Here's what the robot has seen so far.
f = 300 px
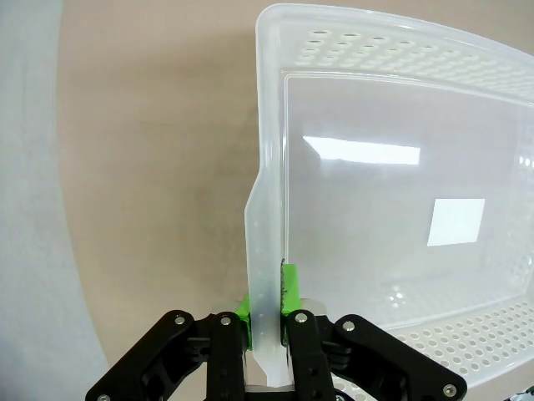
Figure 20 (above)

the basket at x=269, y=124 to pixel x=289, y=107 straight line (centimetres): 6.7
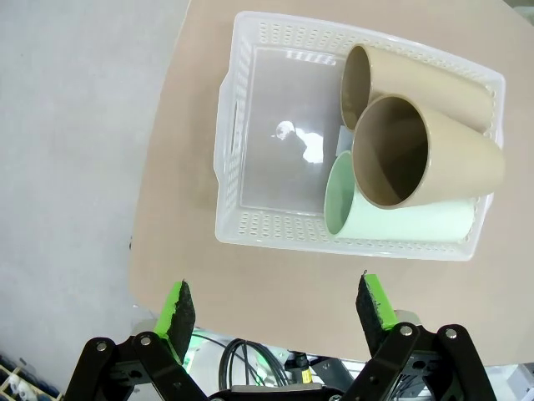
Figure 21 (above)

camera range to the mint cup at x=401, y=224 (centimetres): 27.2
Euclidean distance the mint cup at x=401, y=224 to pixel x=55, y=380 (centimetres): 277.1
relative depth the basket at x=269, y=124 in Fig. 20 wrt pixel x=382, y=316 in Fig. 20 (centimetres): -10.9
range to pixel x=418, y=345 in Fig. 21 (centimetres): 9.1
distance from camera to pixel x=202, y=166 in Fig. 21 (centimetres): 34.4
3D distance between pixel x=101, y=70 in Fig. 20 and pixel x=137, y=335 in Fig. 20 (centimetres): 20.5
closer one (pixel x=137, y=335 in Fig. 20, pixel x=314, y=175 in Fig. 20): pixel x=314, y=175 in Fig. 20
